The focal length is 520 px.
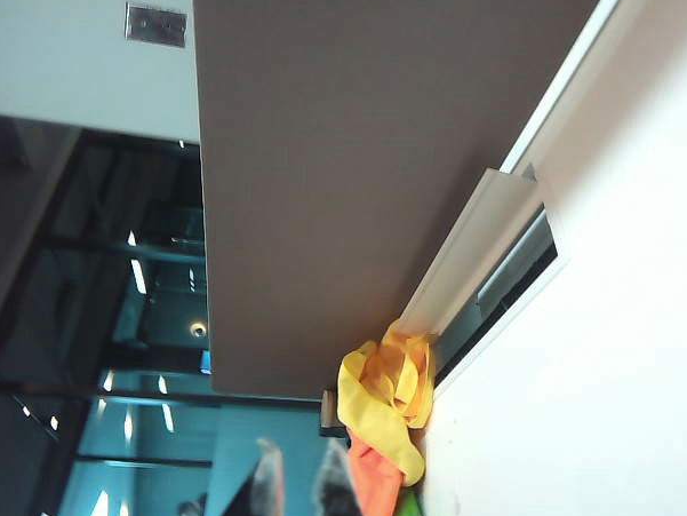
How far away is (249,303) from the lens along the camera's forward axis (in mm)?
795

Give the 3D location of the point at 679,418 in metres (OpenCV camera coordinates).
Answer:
(0.212, 0.101, 0.326)

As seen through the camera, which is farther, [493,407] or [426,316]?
[426,316]

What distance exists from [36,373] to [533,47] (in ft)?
14.207

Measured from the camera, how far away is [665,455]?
334 mm

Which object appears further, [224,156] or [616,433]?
[224,156]

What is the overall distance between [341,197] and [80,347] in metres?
4.890

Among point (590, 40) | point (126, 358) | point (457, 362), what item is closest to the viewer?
point (590, 40)

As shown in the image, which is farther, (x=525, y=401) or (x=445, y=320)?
(x=445, y=320)

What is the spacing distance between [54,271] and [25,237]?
0.882 metres

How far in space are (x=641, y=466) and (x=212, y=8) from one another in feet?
1.504

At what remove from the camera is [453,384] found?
2.233ft

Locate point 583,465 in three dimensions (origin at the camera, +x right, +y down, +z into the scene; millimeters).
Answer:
(191, 165, 415)

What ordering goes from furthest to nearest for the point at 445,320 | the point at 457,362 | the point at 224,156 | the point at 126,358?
the point at 126,358
the point at 445,320
the point at 457,362
the point at 224,156

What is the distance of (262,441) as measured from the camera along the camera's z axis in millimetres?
3111

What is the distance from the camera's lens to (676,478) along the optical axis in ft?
1.063

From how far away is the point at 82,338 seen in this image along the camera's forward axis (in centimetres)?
477.4

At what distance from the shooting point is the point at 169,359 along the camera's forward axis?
17.347 feet

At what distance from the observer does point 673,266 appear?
343 millimetres

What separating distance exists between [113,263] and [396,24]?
5.311 meters

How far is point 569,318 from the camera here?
0.449 metres

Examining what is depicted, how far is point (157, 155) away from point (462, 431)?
17.383 feet

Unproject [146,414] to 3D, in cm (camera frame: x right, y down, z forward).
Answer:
(-172.6, 137.6, 462.2)
